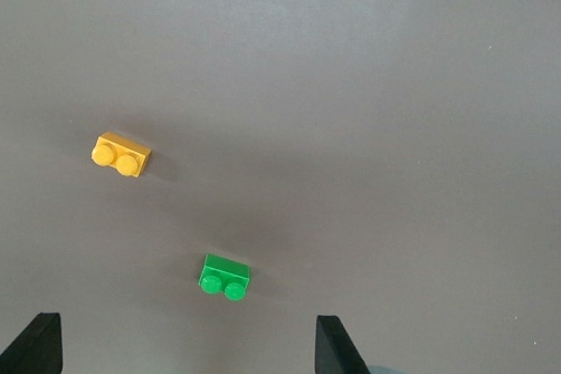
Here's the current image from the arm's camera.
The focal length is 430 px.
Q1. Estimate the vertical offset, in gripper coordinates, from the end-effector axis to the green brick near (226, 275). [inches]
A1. 4.8 down

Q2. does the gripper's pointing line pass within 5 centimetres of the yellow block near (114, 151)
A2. No.

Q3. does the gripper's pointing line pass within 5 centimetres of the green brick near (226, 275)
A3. No.

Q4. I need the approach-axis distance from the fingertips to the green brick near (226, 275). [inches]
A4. 15.7

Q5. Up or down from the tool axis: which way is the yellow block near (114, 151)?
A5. up

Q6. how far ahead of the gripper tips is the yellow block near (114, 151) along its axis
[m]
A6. 0.372

